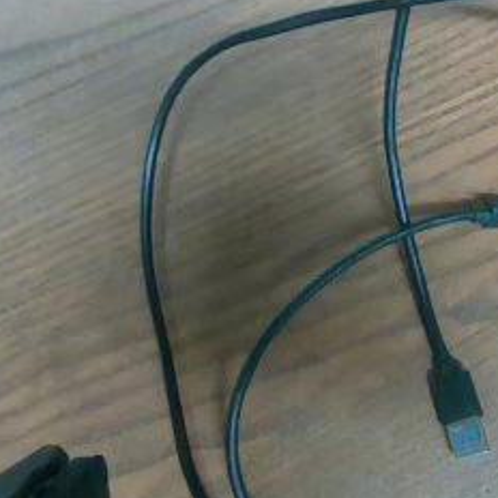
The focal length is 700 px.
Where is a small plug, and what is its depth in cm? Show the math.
Location: (449, 378)
Edge pixels: (442, 361), (474, 455)
Size in the image = √((474 - 442)² + (455 - 361)²) = 99 px
Physical size ≈ 3.5 cm
Distance from the camera = focal length × physical size / size in the image = 700 × 3.5 / 99 = 24.7 cm
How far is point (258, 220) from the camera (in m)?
0.291
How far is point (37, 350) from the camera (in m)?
0.281
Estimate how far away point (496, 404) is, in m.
0.255
